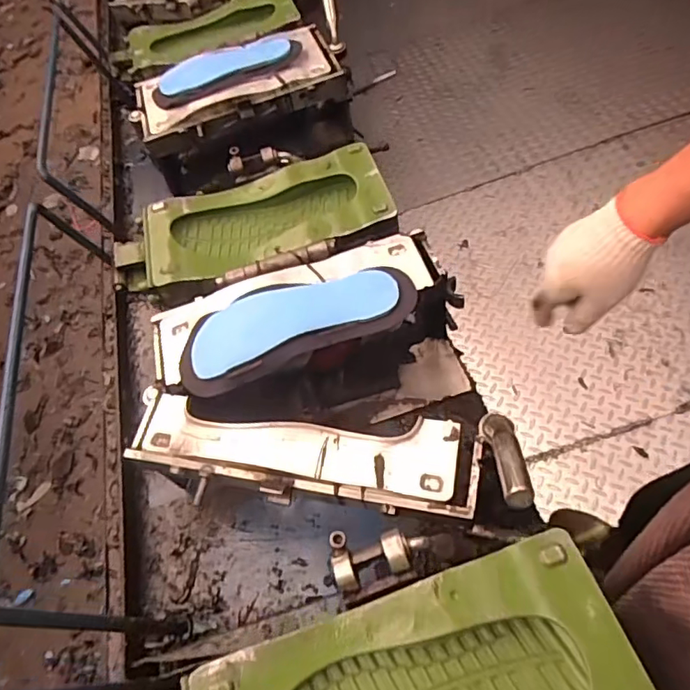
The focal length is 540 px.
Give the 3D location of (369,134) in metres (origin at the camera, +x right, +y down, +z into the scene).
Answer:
(0.101, -0.864, 2.180)

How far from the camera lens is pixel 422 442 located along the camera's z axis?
0.545 m

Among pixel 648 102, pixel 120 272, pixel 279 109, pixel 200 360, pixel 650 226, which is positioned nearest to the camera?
pixel 650 226

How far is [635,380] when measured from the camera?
1420mm

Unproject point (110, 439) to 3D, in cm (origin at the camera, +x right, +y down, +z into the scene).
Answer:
(-34.5, 13.8, 79.6)

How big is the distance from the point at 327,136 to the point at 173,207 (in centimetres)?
45.5

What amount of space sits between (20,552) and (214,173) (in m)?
0.776

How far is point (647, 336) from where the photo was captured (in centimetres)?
149.5

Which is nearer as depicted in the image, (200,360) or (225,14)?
(200,360)

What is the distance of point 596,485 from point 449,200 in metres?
1.054

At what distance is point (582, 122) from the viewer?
2038 millimetres

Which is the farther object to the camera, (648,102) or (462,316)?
(648,102)

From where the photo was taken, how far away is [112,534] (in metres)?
0.716

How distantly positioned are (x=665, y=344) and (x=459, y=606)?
129.6 centimetres

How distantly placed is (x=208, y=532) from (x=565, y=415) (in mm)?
1012

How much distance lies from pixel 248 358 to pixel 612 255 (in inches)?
14.72

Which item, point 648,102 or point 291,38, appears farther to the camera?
point 648,102

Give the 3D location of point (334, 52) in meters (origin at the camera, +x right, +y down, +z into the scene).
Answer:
(-0.019, -0.556, 1.002)

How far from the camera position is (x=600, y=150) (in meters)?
1.923

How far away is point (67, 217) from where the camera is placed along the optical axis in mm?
1223

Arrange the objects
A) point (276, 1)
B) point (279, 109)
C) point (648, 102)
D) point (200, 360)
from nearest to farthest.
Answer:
point (200, 360), point (279, 109), point (276, 1), point (648, 102)

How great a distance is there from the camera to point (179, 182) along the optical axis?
1.120 meters

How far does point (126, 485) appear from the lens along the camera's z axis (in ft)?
2.439
